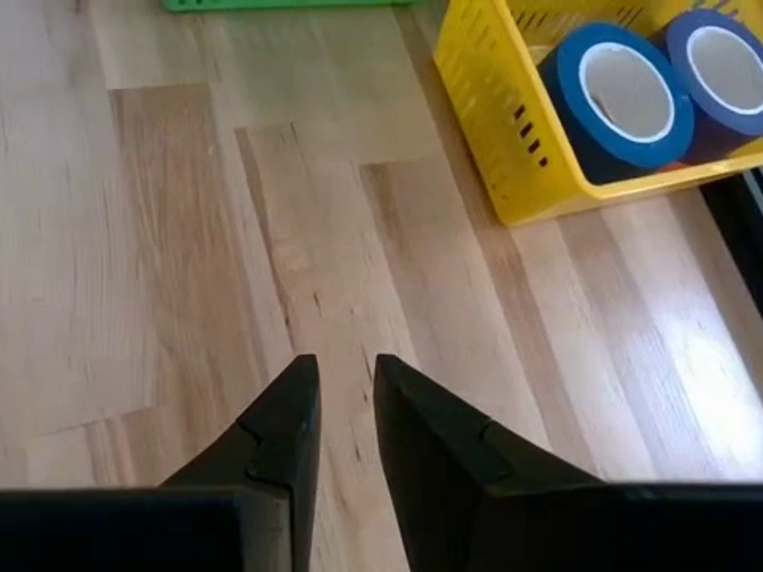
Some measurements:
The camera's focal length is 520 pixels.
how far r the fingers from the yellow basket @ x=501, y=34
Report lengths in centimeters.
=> About 14.2cm from the yellow basket.
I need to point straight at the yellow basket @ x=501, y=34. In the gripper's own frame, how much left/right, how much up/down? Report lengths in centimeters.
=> Shift 5.8cm right and 7.6cm up.
